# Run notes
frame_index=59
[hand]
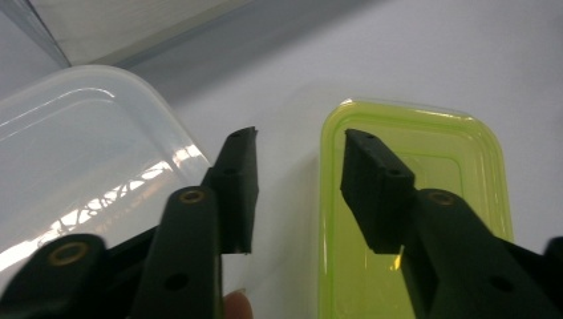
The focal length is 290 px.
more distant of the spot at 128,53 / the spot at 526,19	the spot at 526,19
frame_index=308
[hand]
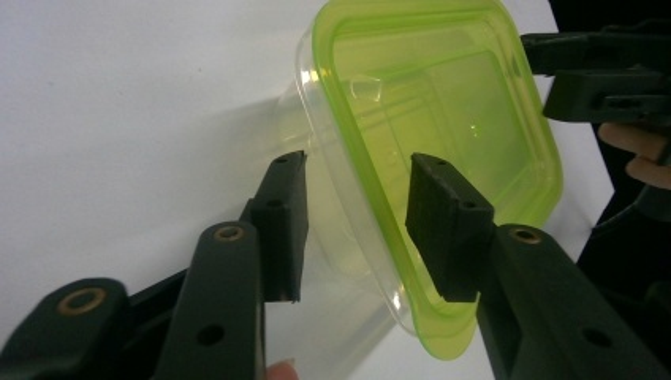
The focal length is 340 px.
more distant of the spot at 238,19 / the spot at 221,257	the spot at 238,19
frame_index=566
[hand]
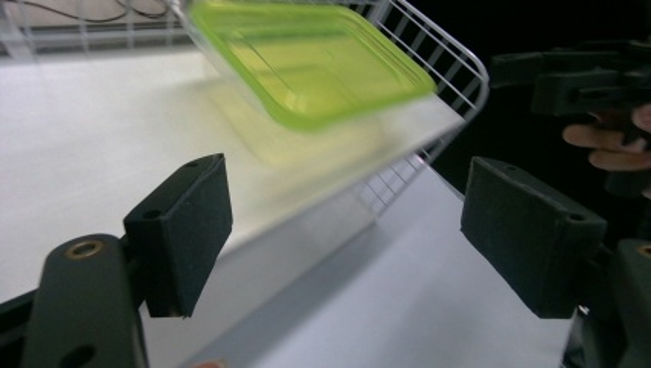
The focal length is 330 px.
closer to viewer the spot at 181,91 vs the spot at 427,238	the spot at 181,91
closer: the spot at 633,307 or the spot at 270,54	the spot at 633,307
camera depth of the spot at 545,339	47.6cm
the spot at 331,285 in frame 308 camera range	13.9cm
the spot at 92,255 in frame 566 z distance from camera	6.3cm
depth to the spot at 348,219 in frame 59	18.7cm
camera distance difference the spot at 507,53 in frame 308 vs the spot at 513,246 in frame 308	11.0cm
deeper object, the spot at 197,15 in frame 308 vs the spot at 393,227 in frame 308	the spot at 197,15 in frame 308
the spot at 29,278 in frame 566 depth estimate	12.4cm
